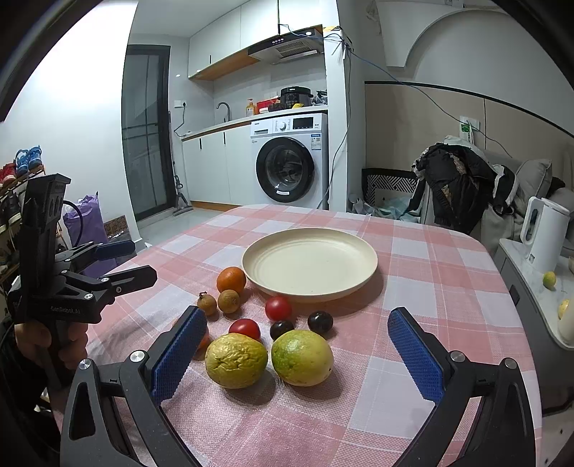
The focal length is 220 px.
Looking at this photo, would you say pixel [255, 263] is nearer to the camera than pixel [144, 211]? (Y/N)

Y

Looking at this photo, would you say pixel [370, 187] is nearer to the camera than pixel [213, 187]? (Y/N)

Y

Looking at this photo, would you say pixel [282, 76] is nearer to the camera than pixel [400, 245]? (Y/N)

N

